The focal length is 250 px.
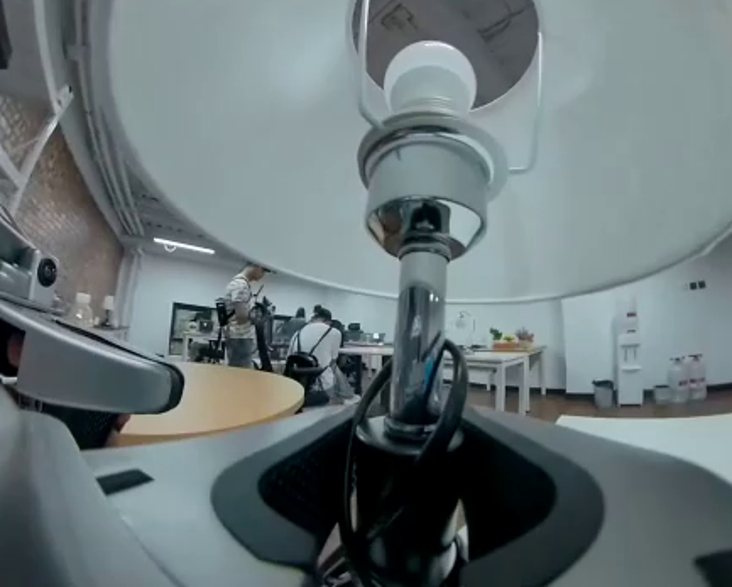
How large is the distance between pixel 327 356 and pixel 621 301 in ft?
10.93

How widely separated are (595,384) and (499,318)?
5.371 ft

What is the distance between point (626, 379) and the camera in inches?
72.04

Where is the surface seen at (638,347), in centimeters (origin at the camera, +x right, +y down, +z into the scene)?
(285.5, 66.3, 178.3)

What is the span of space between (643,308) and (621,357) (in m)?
0.69

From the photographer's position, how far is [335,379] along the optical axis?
2139 mm

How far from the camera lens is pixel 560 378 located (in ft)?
8.86

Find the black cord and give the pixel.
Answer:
[350, 494]

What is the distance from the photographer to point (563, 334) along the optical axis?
2751 millimetres

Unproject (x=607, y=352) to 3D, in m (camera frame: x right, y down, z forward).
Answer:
(2.813, 0.779, 2.184)

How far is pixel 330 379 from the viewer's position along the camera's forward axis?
2021 mm

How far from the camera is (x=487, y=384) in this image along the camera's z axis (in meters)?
3.52

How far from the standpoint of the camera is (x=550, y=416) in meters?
2.07

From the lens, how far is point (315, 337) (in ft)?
6.77
